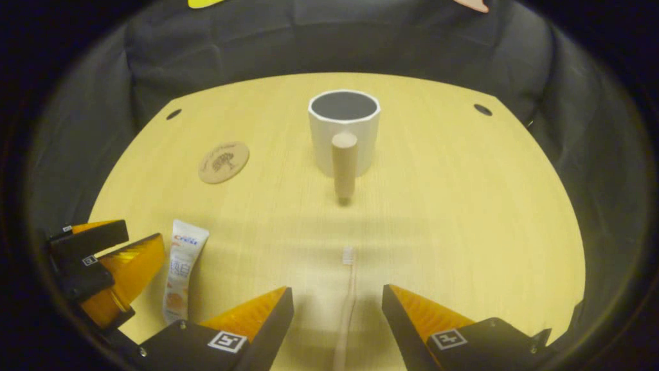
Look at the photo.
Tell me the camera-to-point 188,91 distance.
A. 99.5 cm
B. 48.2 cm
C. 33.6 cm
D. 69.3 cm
D
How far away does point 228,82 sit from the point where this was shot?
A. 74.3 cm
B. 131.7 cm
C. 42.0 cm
A
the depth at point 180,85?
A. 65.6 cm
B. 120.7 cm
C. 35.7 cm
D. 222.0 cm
A
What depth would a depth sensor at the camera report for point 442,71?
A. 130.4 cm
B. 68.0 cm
B
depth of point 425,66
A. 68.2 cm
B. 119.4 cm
A
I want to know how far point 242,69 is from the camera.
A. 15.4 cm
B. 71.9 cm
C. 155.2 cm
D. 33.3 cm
B
